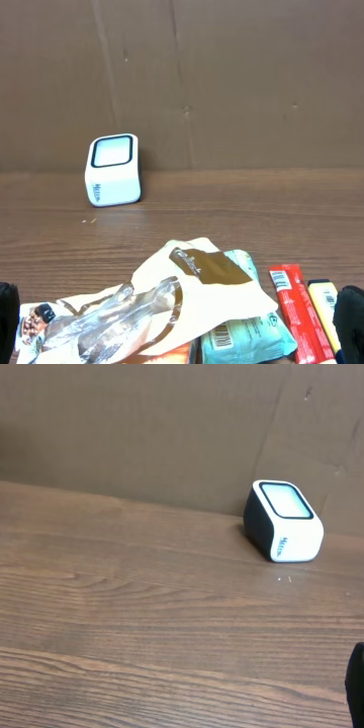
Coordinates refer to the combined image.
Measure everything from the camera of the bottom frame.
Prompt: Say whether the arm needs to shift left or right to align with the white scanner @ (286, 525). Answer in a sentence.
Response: Relative to the gripper, the white scanner @ (286, 525) is on the right.

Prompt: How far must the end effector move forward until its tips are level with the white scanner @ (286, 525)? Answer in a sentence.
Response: The forward distance from the fingertips along the gripper's pointing direction to the white scanner @ (286, 525) is 14.6 inches.

